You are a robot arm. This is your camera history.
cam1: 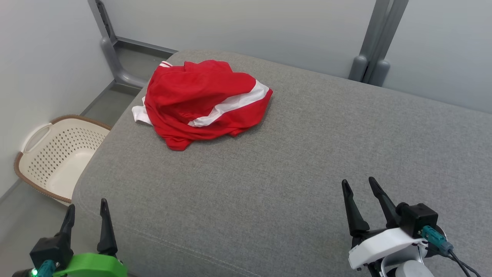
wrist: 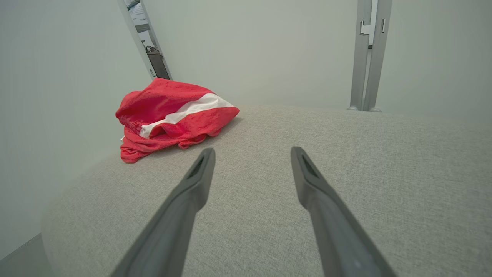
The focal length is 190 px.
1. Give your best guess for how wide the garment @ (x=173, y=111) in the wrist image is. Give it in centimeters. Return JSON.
{"answer_cm": 14.0}
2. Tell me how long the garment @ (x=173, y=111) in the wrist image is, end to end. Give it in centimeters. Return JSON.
{"answer_cm": 21.4}
